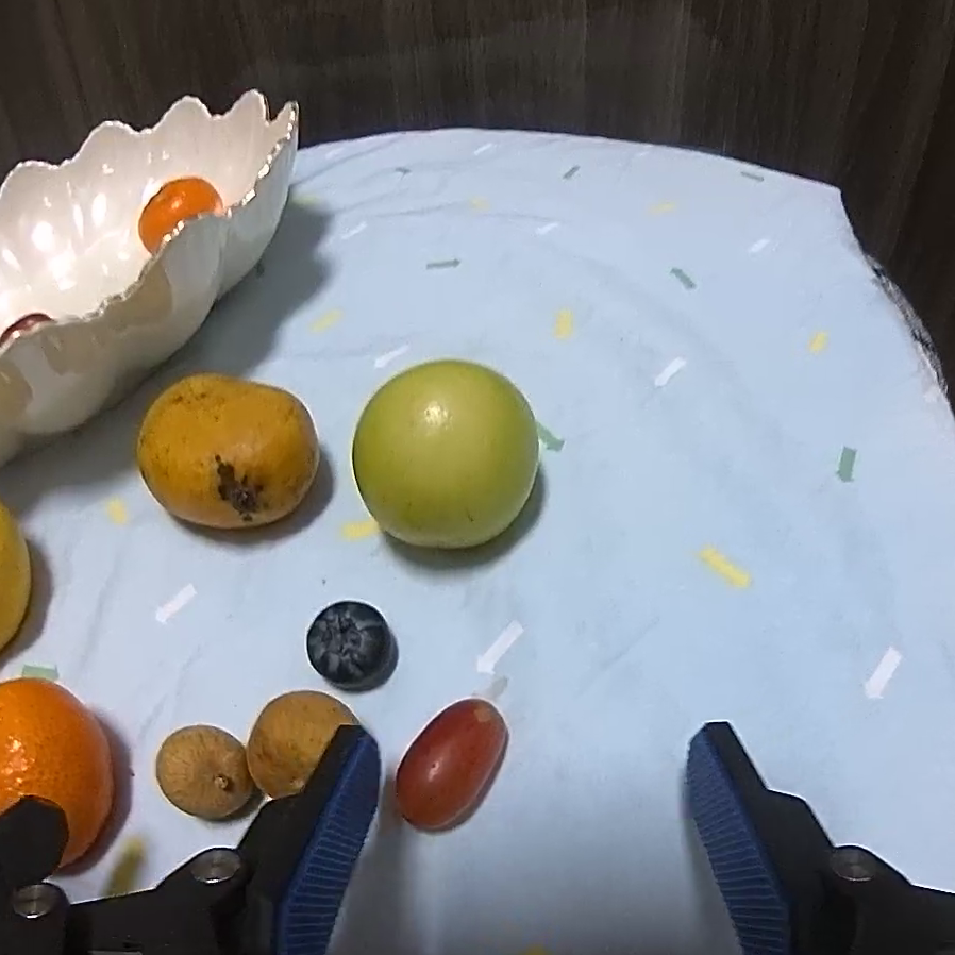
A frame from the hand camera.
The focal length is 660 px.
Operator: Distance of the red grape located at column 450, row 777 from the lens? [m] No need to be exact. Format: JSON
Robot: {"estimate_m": 0.13}
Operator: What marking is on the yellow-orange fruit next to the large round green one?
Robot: A dark blackish blemish
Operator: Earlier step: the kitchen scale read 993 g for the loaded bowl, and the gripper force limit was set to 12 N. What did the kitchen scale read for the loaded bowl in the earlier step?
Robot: The scale read 993 g for the loaded bowl.
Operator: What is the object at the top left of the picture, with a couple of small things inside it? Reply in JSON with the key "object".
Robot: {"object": "white bowl"}
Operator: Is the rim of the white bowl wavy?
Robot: Yes, it's scalloped
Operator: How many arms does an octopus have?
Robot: Eight
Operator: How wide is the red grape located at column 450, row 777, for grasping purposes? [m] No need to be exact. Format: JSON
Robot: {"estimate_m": 0.02}
